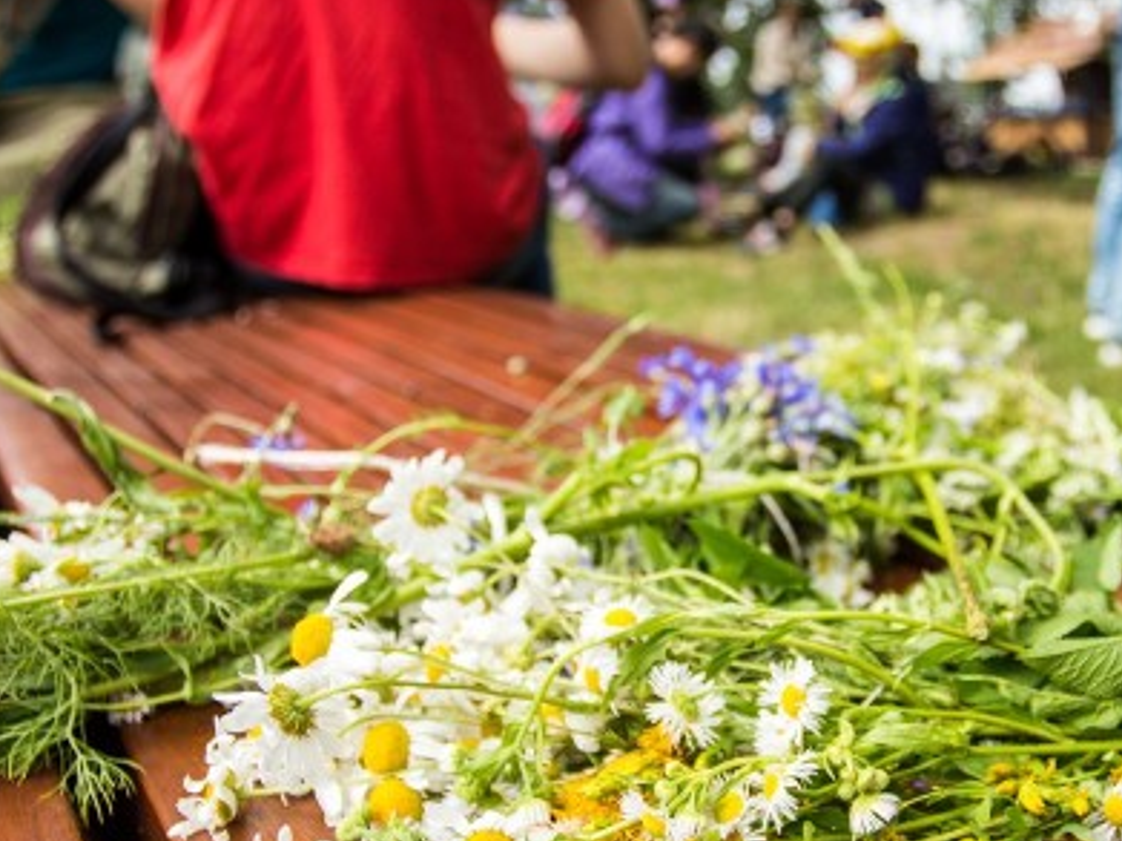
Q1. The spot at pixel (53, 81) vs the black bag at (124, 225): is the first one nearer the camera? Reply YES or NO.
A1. NO.

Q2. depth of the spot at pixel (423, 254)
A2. The spot at pixel (423, 254) sits 2.11 m from the camera.

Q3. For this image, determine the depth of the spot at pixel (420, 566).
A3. The spot at pixel (420, 566) is at a depth of 1.07 m.

